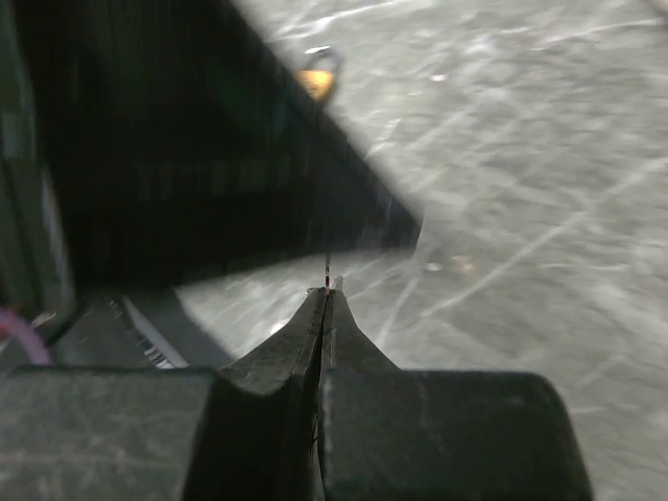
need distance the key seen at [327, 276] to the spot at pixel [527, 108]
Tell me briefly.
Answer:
I get 17.7 cm.
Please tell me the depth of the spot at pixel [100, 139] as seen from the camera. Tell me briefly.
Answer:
Depth: 7.3 cm.
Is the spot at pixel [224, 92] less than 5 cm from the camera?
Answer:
Nope
